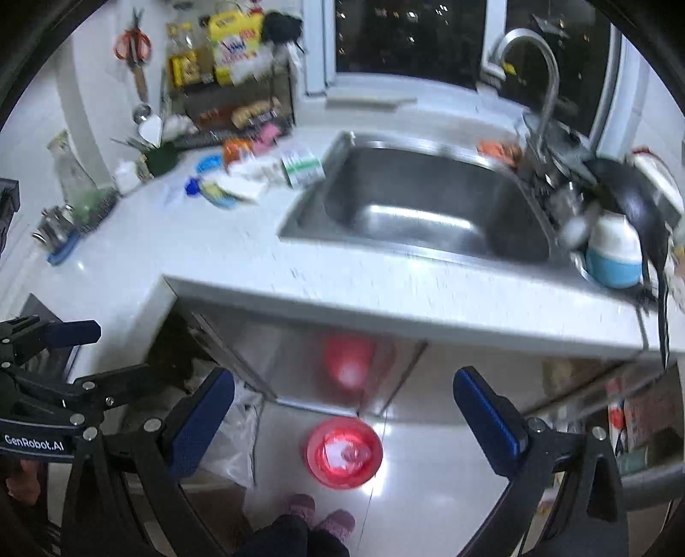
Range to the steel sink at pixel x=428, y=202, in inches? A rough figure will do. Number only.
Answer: 24
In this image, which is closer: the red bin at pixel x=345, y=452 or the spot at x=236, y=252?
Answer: spot at x=236, y=252
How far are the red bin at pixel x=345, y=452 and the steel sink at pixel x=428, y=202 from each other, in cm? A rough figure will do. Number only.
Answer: 81
